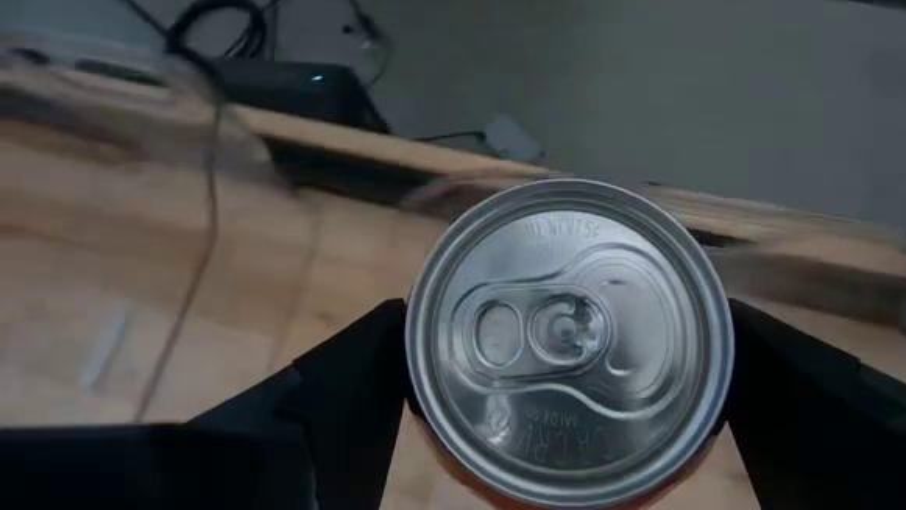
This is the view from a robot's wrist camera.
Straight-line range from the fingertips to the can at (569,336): 2.2 cm.
